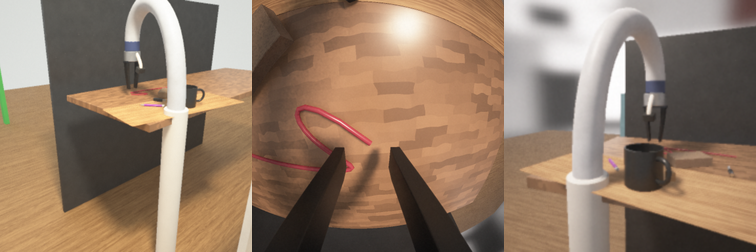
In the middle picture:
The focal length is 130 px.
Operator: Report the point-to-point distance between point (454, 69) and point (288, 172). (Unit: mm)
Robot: 241 millimeters
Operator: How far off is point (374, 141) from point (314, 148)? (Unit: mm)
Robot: 67 millimeters
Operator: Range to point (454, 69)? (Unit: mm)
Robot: 107 millimeters
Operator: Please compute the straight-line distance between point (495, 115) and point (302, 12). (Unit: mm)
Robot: 280 millimeters
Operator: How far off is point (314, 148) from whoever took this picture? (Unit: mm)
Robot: 124 millimeters
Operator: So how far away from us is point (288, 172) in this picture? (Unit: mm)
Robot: 134 millimeters
